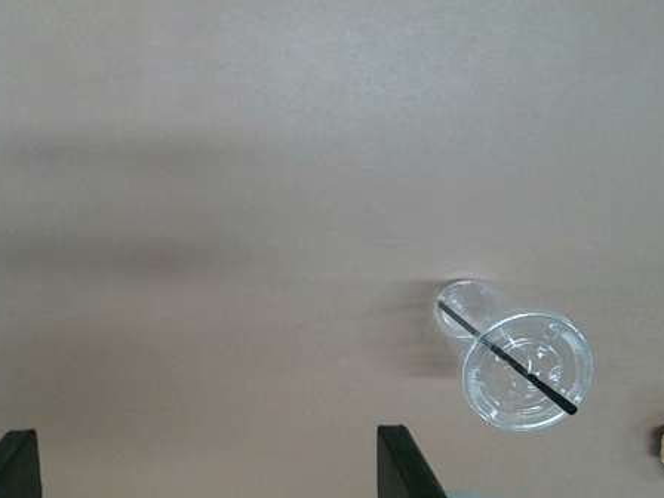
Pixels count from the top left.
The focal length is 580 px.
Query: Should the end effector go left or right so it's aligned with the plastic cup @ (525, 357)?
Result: The plastic cup @ (525, 357)? right.
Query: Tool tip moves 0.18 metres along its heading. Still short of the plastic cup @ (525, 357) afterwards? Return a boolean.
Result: true
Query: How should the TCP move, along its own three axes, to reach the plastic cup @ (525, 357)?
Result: You'd move 0.225 metres to the right, 0.070 metres down and 0.261 metres forward.
